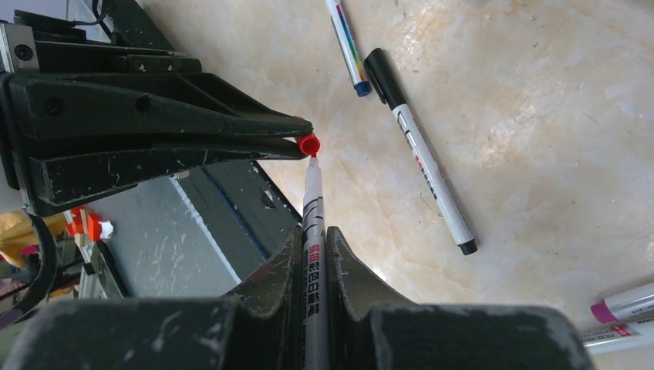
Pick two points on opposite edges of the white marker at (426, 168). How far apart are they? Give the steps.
Actual size ≈ 14.0 cm
Edge pixels: (370, 53), (468, 254)
Size in pixels = √((468 − 370)² + (254 − 53)²) = 224 px
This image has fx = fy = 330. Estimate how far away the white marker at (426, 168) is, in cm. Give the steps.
Depth = focal length × actual size / size in pixels = 330 × 14.0 / 224 = 20.6 cm
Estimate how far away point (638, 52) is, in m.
0.145
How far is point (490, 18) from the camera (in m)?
0.179
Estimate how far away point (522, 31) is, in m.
0.171
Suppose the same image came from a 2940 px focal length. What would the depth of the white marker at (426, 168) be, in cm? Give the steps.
Depth = focal length × actual size / size in pixels = 2940 × 14.0 / 224 = 183.8 cm
